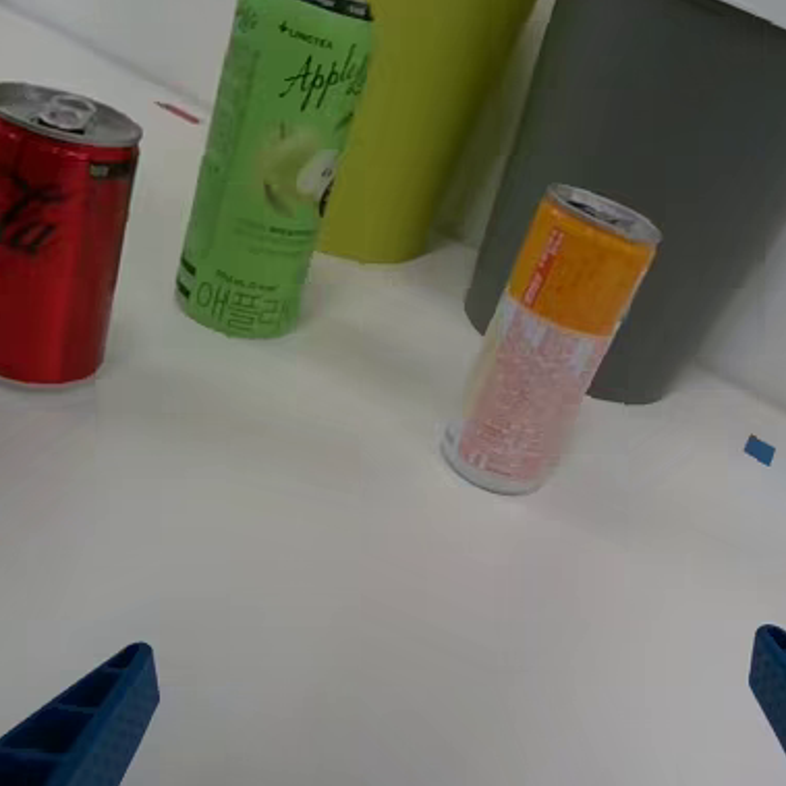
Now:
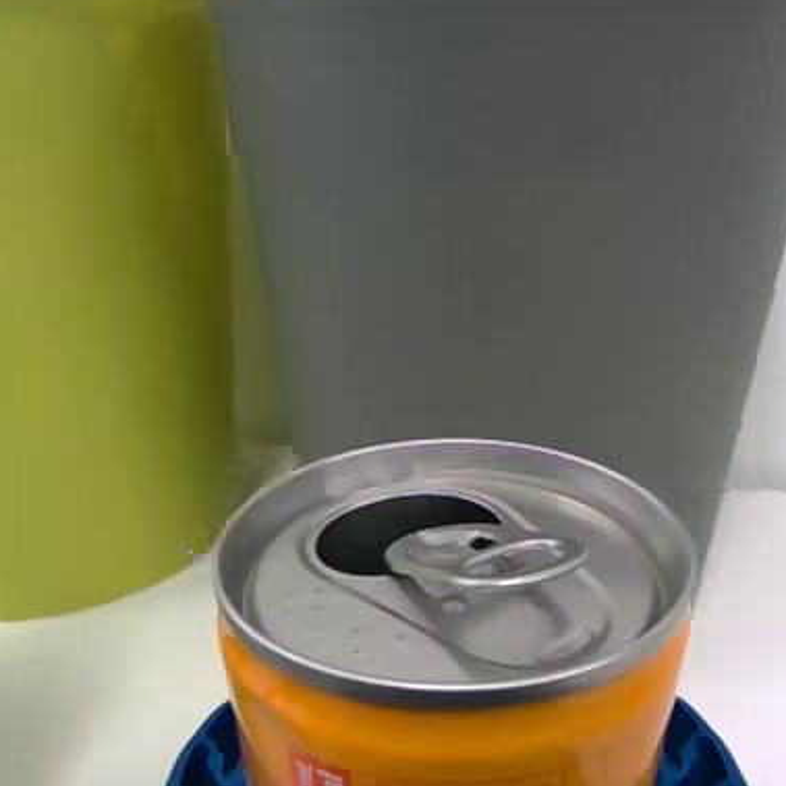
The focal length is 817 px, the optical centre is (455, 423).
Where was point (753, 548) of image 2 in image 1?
[708, 397]
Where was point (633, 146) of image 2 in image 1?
[736, 115]
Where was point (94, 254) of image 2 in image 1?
[444, 61]
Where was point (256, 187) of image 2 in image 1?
[552, 63]
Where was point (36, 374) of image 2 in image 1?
[385, 111]
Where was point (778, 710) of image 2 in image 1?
[683, 445]
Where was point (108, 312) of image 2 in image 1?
[432, 96]
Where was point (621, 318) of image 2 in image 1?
[696, 195]
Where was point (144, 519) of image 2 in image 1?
[385, 221]
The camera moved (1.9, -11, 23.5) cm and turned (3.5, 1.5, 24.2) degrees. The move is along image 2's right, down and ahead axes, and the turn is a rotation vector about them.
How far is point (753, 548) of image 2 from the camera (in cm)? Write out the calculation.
Match in image 1: (708, 397)
Lens distortion: small
With the camera's turn undone = (708, 397) rotated by (-3.5, -1.5, -24.2) degrees = (662, 350)
Shift in y = 350 - 548 = -198 px
Pixels from centre = 350 - 423 = -73 px
Depth = (focal length * move down - pixels from centre * move ahead) / shift = (817 * (-11) - (-73) * 23.5) / (-198) = (-8987 - (-1715.5)) / (-198) = -7271.5 / (-198) = 36.7 cm
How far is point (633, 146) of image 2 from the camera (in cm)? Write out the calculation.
Match in image 1: (736, 115)
Lens distortion: small
With the camera's turn undone = (736, 115) rotated by (-3.5, -1.5, -24.2) degrees = (571, 91)
Shift in x = 571 - 633 = -62 px
Pixels from centre = 571 - 455 = 116 px
Depth = (focal length * move right - pixels from centre * move ahead) / shift = (817 * 1.9 - 116 * 23.5) / (-62) = (1552.3 - 2726) / (-62) = -1173.7 / (-62) = 18.9 cm
